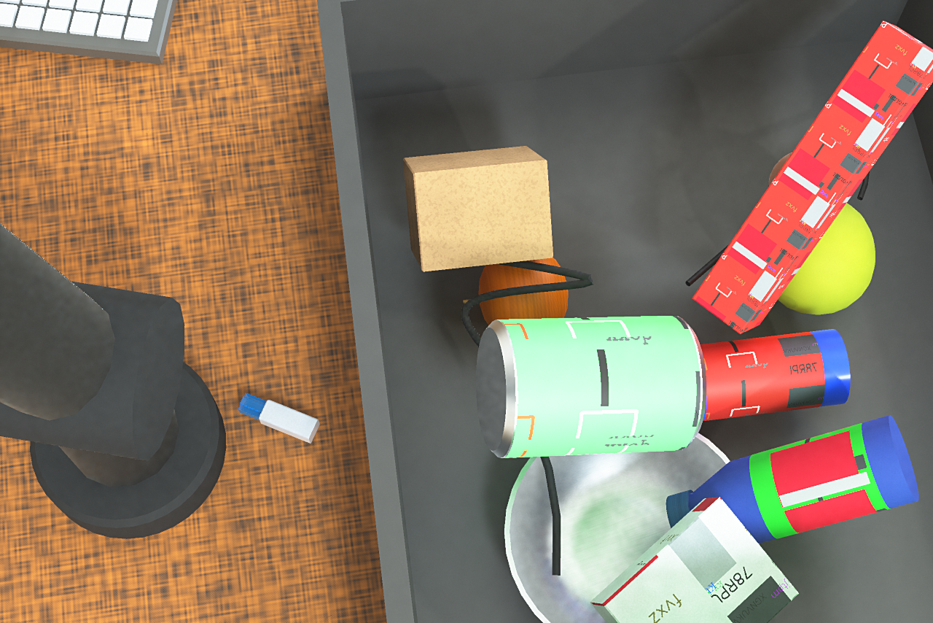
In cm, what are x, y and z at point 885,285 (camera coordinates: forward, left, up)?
(95.1, -27.0, 1.7)

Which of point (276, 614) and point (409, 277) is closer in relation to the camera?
point (276, 614)

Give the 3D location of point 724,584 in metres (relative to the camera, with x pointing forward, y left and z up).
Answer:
(0.797, -0.139, -0.147)

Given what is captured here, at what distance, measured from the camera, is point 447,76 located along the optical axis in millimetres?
993

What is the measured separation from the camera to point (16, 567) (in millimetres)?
889

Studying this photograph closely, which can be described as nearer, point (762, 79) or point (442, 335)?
point (442, 335)

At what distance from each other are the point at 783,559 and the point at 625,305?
7.35 inches

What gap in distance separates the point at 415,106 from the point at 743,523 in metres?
0.369

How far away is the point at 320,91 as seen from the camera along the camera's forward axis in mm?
1012

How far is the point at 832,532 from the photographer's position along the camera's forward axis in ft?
2.922

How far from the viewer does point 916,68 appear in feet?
2.561

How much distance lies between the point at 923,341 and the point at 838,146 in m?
0.194

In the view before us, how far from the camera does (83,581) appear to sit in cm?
88.6

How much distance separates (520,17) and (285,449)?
310 mm

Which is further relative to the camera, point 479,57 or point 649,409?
point 479,57

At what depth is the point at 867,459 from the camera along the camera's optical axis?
2.584ft

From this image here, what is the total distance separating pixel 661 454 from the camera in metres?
0.892

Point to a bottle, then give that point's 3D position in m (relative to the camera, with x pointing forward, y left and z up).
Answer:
[811, 481], at (0.798, -0.186, -0.092)
